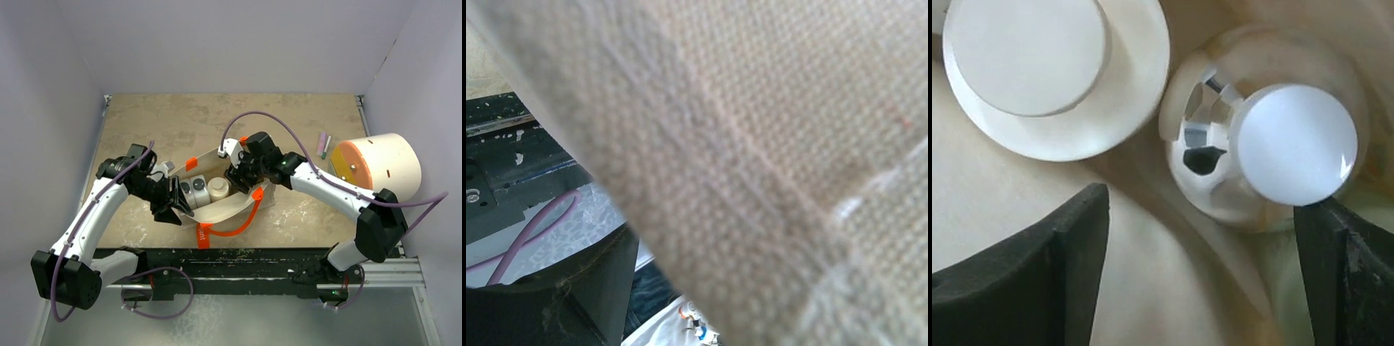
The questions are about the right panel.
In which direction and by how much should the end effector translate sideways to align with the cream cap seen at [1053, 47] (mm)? 37 mm to the left.
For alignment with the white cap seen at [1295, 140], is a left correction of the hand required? Nope.
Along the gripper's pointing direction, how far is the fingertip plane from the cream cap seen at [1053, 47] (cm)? 1.4 cm.
